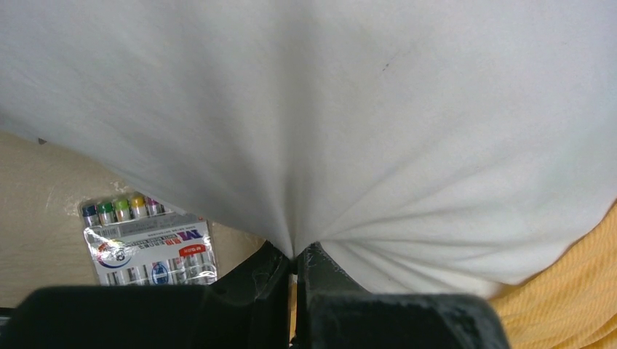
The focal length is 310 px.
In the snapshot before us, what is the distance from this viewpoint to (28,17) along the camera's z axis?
108mm

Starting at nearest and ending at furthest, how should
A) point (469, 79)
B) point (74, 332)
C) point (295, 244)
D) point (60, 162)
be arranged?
point (74, 332) < point (295, 244) < point (469, 79) < point (60, 162)

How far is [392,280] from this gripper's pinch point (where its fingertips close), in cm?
5.5

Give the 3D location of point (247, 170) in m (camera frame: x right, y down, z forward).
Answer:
(-0.026, -0.003, 0.123)

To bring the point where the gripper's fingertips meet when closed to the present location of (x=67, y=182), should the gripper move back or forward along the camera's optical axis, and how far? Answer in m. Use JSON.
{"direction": "forward", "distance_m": 0.102}

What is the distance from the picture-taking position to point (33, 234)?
0.823 feet

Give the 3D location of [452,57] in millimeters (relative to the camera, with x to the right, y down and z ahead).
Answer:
(58, -50, 129)

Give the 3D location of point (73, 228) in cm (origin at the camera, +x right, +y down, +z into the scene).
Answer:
(-20.1, 4.3, 26.0)

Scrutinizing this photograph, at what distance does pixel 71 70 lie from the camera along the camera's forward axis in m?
0.113

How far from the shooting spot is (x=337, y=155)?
125 mm

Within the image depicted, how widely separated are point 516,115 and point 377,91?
0.062m

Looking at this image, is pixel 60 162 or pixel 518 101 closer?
pixel 518 101

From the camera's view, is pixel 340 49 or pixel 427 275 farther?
pixel 427 275

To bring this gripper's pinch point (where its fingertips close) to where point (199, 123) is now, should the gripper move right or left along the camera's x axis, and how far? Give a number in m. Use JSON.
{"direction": "left", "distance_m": 0.037}

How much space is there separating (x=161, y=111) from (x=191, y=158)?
0.070 feet

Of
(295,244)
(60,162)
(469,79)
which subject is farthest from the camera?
(60,162)

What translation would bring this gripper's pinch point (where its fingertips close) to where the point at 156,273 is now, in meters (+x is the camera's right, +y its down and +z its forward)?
(-0.134, 0.062, 0.133)

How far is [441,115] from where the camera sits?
131 millimetres

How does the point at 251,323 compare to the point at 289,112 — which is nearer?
the point at 251,323

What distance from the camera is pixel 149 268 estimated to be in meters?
0.279

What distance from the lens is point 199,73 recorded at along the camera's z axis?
0.398 ft

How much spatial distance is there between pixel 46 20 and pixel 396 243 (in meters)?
0.157

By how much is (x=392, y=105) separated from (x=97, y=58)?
11.5 cm

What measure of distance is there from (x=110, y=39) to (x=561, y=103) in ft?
0.613

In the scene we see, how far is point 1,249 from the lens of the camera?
247mm

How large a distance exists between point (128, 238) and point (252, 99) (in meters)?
0.212

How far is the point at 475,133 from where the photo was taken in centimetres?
13.2
